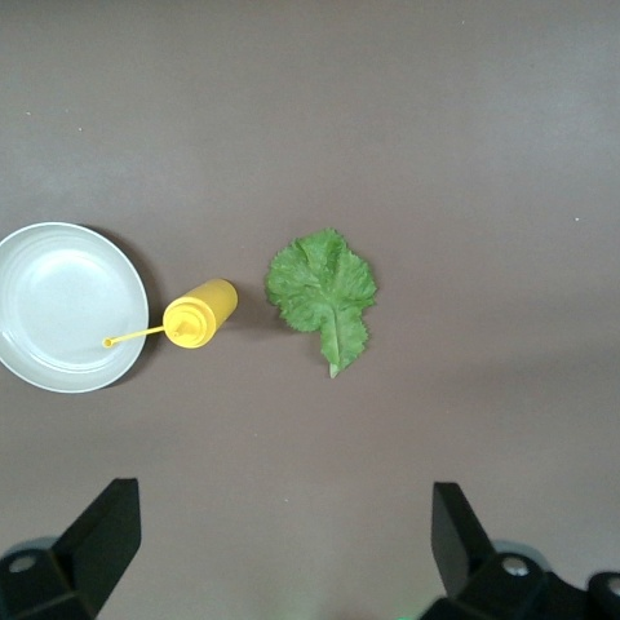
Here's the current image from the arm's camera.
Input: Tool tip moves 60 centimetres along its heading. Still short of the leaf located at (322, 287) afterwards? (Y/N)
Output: N
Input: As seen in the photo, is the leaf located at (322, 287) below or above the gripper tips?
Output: above
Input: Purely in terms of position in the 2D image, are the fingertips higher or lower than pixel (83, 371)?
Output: lower
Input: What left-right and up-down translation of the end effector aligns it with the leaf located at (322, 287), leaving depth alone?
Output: right 1.3 centimetres / up 4.1 centimetres
